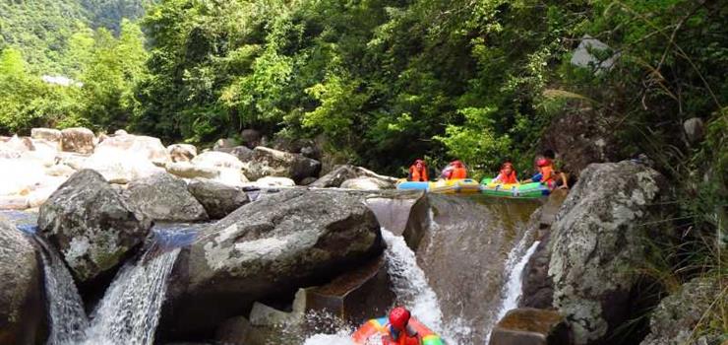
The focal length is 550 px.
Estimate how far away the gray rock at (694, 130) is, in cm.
518.0
